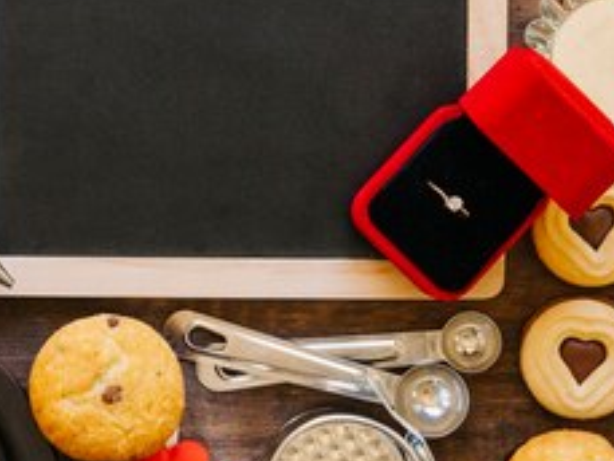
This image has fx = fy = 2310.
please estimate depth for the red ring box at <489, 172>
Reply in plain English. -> Close to 33 in.
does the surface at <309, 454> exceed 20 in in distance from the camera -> yes
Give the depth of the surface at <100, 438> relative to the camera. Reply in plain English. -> It's roughly 32 in from the lens.
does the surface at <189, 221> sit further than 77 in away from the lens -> no
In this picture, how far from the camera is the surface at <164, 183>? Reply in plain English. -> Roughly 33 in.
